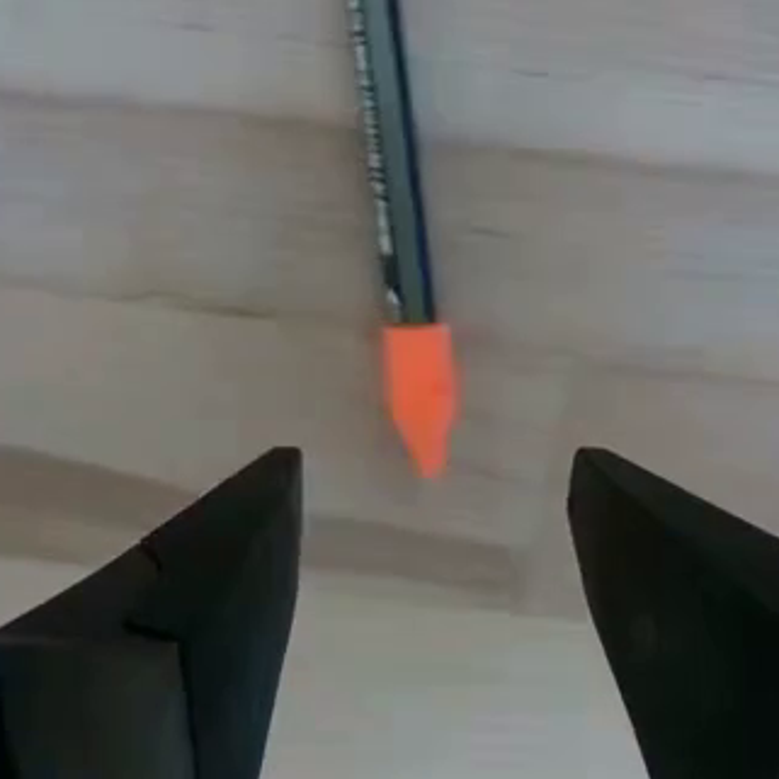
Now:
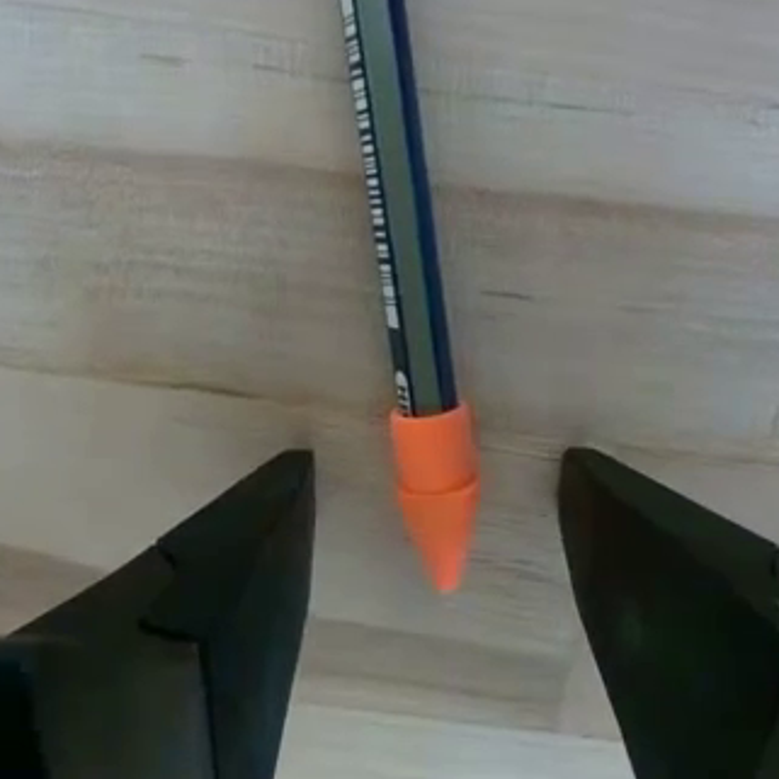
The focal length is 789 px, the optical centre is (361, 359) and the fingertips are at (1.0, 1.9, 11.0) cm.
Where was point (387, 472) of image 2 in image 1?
[378, 381]
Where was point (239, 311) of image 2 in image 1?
[249, 241]
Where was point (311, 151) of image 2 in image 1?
[313, 106]
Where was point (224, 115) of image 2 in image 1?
[238, 75]
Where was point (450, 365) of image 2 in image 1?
[432, 286]
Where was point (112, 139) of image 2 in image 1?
[141, 93]
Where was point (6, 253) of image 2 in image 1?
[45, 189]
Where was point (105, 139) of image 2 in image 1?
[135, 93]
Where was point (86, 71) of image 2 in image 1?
[117, 35]
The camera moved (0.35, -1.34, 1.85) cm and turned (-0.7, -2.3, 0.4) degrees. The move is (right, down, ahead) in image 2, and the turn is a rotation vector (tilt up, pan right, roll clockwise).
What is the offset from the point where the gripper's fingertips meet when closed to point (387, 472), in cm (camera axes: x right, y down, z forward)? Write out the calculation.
Match in image 1: (378, 381)
Lens distortion: small
With the camera's turn undone = (378, 381) rotated by (0.7, 2.3, -0.4) degrees = (410, 371)
Parallax in y = 371 - 472 = -101 px
Pixels from centre = 371 - 359 = 12 px
Depth = (focal length * move down - pixels from centre * move ahead) / parallax = (789 * (-1.34) - 12 * 1.85) / (-101) = (-1057.26 - 22.2) / (-101) = -1079.46 / (-101) = 10.7 cm
Right of the camera = (x - centre x) * depth / focal length = (387 - 361) * 10.7 / 789 = 0.4 cm
Down from the camera = (y - centre y) * depth / focal length = (472 - 359) * 10.7 / 789 = 1.5 cm
Offset = (right, down, depth) - fingertips = (0.4, 1.5, 10.7) - (1.0, 1.9, 11.0) = (-0.6, -0.4, -0.3) cm
Would the fingertips close on that exact spot? yes
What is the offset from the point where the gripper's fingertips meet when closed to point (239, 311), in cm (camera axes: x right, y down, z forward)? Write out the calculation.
Match in image 1: (249, 241)
Lens distortion: small
With the camera's turn undone = (249, 241) rotated by (0.7, 2.3, -0.4) degrees = (280, 232)
Parallax in y = 232 - 311 = -79 px
Pixels from centre = 232 - 359 = -127 px
Depth = (focal length * move down - pixels from centre * move ahead) / parallax = (789 * (-1.34) - (-127) * 1.85) / (-79) = (-1057.26 - (-234.95)) / (-79) = -822.31 / (-79) = 10.4 cm
Right of the camera = (x - centre x) * depth / focal length = (239 - 361) * 10.4 / 789 = -1.6 cm
Down from the camera = (y - centre y) * depth / focal length = (311 - 359) * 10.4 / 789 = -0.6 cm
Offset = (right, down, depth) - fingertips = (-1.6, -0.6, 10.4) - (1.0, 1.9, 11.0) = (-2.6, -2.5, -0.6) cm
Would the fingertips close on that exact spot? no
